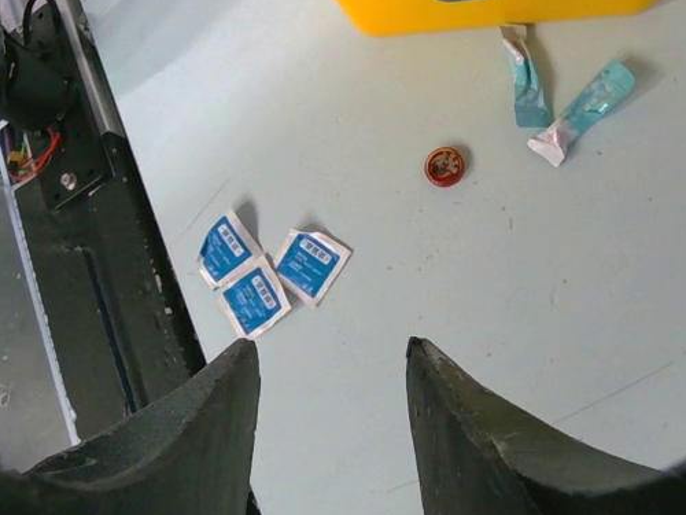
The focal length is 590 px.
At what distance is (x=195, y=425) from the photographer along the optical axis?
88 millimetres

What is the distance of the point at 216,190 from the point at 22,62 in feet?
0.64

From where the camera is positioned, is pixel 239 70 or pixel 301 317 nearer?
pixel 301 317

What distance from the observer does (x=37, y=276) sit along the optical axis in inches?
20.37

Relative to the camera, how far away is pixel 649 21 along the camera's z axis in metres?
0.37

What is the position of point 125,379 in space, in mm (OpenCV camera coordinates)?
(-175, 98, 466)

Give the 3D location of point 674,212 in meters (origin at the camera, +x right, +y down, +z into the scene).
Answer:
(0.194, -0.026, 0.348)

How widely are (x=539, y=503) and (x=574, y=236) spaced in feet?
1.11

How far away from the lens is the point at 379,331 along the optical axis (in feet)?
1.32

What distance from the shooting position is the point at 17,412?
1.644 feet

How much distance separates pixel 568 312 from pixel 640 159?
0.10m

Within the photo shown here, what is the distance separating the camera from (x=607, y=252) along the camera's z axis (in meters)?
0.36

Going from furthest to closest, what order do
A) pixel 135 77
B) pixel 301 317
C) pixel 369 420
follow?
pixel 135 77
pixel 301 317
pixel 369 420

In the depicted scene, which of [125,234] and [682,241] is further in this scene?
[125,234]

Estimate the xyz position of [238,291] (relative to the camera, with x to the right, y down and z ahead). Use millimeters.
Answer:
(-79, 26, 440)

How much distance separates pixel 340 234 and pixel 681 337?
22.2 cm

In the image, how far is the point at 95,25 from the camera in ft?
1.79

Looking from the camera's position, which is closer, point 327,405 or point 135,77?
point 327,405

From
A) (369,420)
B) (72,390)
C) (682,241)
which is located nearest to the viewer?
(682,241)

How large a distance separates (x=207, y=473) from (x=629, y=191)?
0.34 meters

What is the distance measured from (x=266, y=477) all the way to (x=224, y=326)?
0.375ft

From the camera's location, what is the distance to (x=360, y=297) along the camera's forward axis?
1.345ft

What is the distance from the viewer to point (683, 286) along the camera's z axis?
34.0 cm
